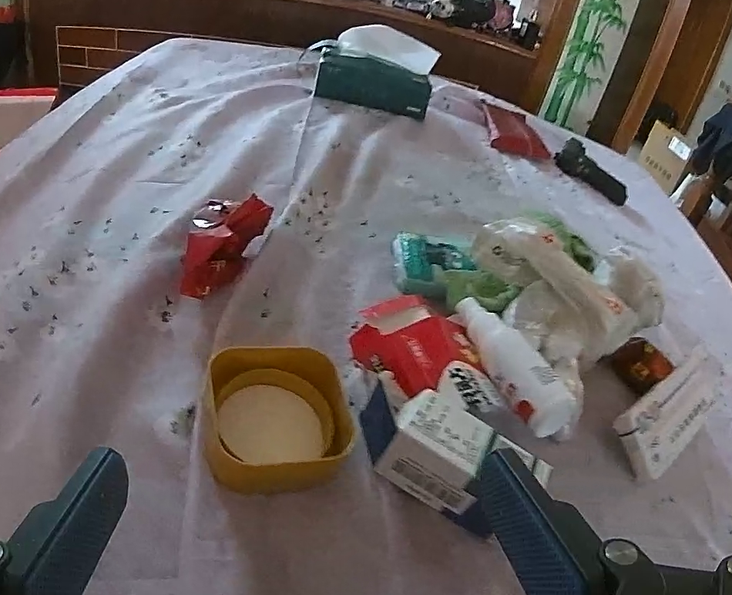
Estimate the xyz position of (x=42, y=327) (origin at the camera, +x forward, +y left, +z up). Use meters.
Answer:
(0.230, 0.187, -0.016)

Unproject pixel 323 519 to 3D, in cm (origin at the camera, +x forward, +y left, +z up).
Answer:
(20.3, 1.8, -10.3)

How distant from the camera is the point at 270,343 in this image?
0.271m

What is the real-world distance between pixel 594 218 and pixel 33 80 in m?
1.300

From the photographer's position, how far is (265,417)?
0.231m

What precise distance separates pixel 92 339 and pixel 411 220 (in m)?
0.273

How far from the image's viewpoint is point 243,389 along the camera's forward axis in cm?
23.7

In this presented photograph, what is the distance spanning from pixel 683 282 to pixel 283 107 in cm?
52.3

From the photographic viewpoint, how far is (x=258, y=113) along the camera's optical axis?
0.497 meters

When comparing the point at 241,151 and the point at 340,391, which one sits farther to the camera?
the point at 241,151

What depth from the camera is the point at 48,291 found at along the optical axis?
249 millimetres

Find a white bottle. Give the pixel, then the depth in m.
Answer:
[515, 368], 0.252 m

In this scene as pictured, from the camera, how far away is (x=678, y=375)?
279 mm

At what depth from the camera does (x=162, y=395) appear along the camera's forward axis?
22.5 cm

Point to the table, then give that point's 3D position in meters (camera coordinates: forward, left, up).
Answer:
(15, 348), at (0.213, 0.197, -0.027)

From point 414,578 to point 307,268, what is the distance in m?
0.213

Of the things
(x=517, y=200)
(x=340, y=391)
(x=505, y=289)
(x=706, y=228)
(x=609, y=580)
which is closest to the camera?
(x=609, y=580)

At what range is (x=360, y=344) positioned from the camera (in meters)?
0.277

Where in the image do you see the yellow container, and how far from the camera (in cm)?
(278, 418), 23.2 cm

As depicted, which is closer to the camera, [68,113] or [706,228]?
[68,113]
